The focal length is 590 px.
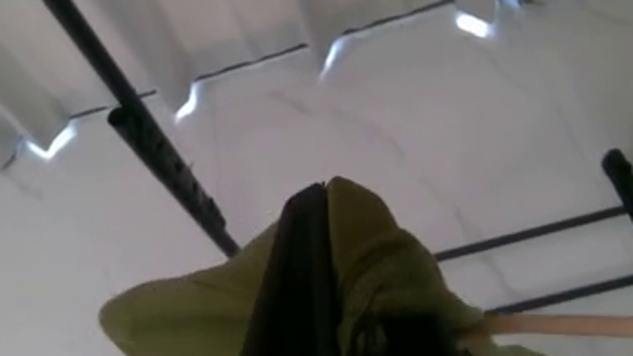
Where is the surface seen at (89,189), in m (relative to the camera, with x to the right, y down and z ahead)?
(-0.600, 0.031, 1.523)

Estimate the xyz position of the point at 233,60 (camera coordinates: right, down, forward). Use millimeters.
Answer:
(-226, -316, 1607)

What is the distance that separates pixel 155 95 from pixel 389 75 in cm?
64.3

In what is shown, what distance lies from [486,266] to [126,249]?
0.83 m

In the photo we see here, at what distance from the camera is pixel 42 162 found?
5.268ft

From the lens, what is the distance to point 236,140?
1504 mm

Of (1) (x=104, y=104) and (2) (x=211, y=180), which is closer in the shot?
(2) (x=211, y=180)

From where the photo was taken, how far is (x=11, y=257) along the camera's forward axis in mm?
1463

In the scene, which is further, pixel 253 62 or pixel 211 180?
pixel 253 62

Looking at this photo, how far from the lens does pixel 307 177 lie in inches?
54.67

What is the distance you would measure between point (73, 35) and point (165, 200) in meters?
0.94

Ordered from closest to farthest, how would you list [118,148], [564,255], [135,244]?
[564,255] → [135,244] → [118,148]

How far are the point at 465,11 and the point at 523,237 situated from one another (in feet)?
2.04

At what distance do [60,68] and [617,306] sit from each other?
4.557 feet

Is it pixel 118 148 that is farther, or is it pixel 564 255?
pixel 118 148

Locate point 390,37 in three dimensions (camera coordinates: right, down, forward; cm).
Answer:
(19.2, -36.3, 156.7)

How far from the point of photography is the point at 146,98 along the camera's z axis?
1626 millimetres

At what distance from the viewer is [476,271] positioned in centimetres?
120.2

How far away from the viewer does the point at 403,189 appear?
1.33 metres

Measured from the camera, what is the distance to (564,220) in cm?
121.8

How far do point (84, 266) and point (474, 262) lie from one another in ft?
3.00

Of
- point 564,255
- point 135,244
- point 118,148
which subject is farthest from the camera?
point 118,148

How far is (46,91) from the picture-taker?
1560mm
